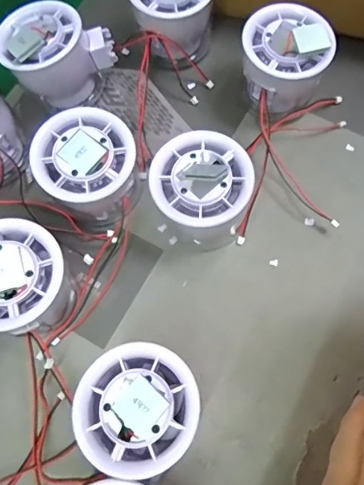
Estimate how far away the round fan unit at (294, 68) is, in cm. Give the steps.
Opposite edges: (284, 2), (284, 114)
True size ≈ 7.6 cm
Apparent size = 114 - 2 = 112 px
Focal length ≈ 450 px
Distance from the camera = focal length × true size / apparent size = 450 × 7.6 / 112 = 30.5 cm
